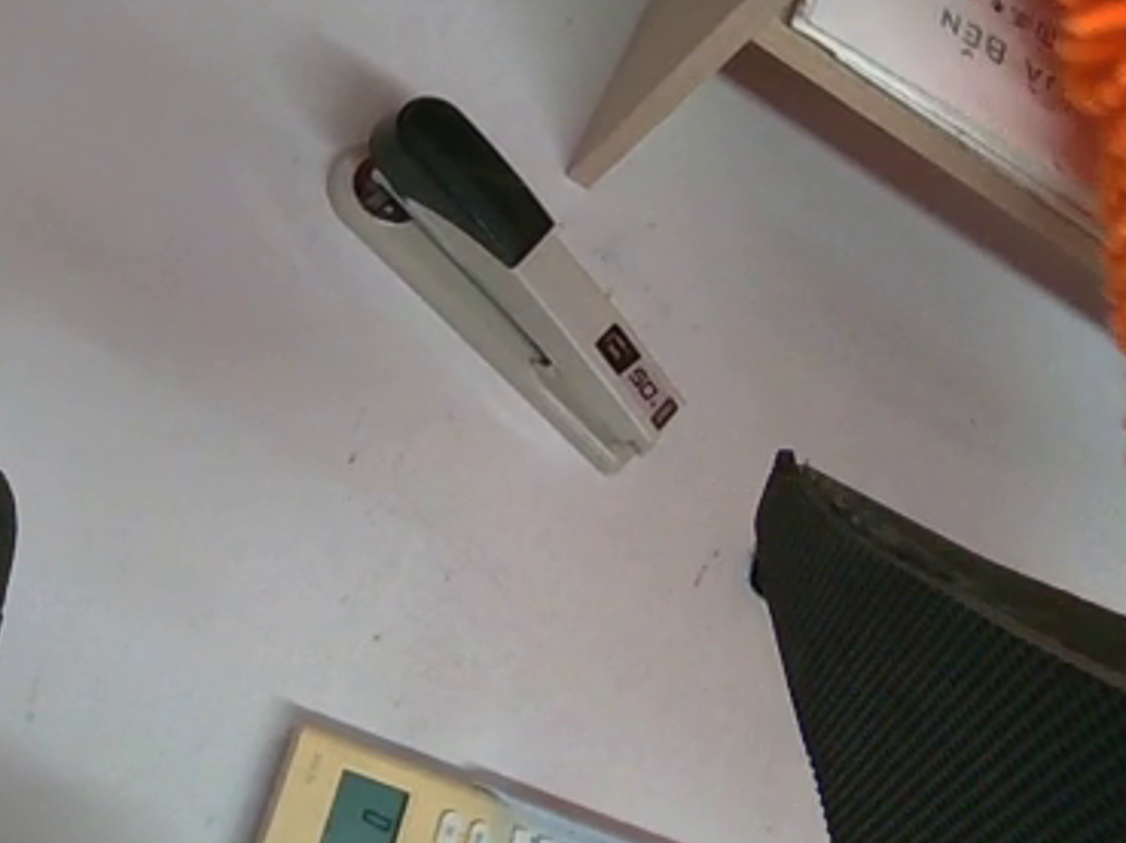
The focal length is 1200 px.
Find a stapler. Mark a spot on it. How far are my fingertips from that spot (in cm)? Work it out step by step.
Where the fingertips would meet: pixel (383, 488), depth ≈ 14.9 cm
Stapler: pixel (428, 193), depth ≈ 40.1 cm
Forward = object depth - fingertip depth = 40.1 - 14.9 = 25.2 cm
Right of the fingertips ≈ 1.2 cm
Down from the fingertips ≈ -6.8 cm
Straight-line distance = √(forward² + right² + down²) = √(25.2² + 1.2² + (-6.8)²) = 26.1 cm
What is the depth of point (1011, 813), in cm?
8.8
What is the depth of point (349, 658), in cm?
39.1
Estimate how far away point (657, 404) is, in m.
0.42
